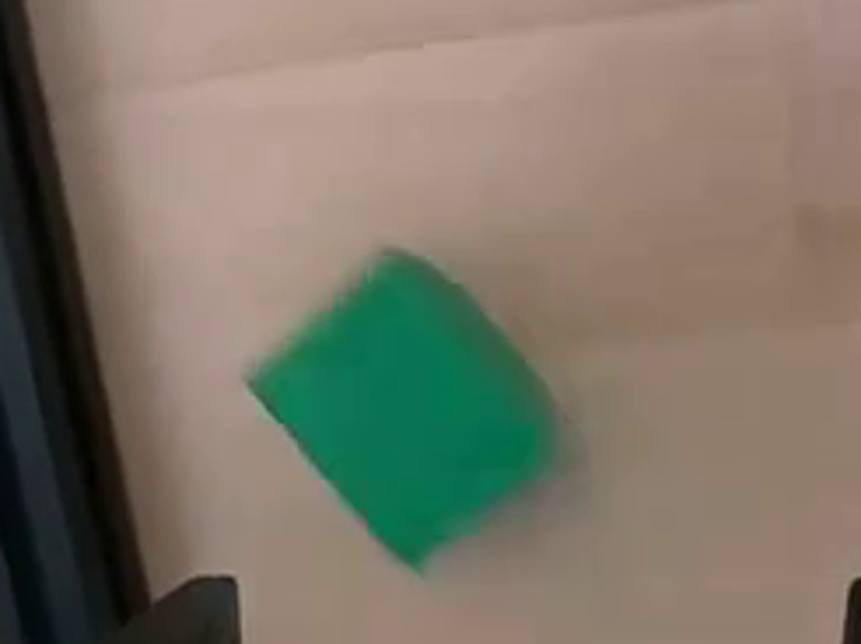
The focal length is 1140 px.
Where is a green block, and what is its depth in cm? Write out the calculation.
Pixel: (407, 404)
Opposite edges: (327, 310), (502, 505)
Size in the image = √((502 - 327)² + (505 - 310)²) = 262 px
True size ≈ 3.8 cm
Depth = focal length · true size / size in the image = 1140 · 3.8 / 262 = 16.5 cm
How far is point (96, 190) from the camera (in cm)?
18.4
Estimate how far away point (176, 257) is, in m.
0.184
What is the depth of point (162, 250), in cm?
18.4
